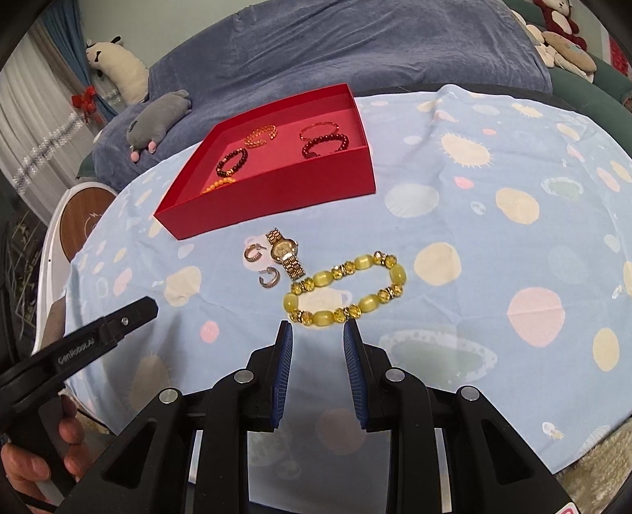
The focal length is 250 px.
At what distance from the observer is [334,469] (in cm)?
10.2

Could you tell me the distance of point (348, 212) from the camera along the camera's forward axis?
216 mm

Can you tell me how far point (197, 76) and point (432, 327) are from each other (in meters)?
1.658

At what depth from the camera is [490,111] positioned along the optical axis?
269 mm

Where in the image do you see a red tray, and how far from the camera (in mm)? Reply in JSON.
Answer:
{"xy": [274, 193], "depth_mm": 223}

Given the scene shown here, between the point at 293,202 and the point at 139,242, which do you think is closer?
the point at 293,202

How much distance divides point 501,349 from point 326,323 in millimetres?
115

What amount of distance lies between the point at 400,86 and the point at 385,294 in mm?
458

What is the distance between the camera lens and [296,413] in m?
0.129

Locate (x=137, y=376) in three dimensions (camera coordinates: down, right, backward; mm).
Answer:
(113, -174, -177)

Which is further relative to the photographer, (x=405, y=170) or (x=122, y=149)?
(x=122, y=149)

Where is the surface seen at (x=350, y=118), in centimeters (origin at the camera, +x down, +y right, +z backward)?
(-20.9, 5.1, -33.5)

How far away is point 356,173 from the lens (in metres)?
0.204

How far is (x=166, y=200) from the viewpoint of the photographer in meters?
0.264

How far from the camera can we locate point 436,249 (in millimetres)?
167

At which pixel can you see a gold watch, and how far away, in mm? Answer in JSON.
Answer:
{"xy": [286, 253], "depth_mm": 203}

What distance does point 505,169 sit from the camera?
193mm

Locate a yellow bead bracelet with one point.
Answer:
(348, 288)

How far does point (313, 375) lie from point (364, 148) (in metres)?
0.169

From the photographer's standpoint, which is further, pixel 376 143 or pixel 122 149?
pixel 122 149
